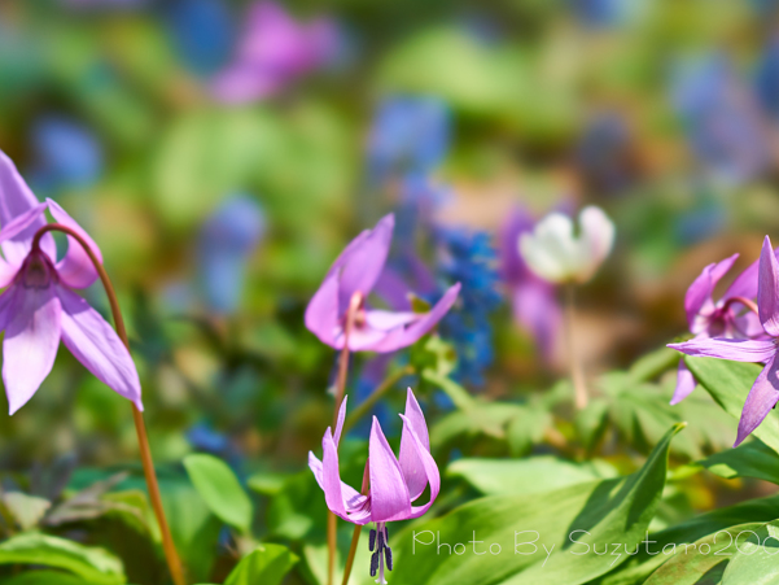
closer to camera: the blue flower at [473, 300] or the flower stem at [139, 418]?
the flower stem

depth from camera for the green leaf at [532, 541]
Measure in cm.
35.1 cm

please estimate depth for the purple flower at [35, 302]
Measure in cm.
31.0 cm

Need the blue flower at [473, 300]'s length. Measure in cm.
5.0 cm

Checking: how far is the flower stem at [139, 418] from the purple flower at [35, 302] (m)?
0.043 m

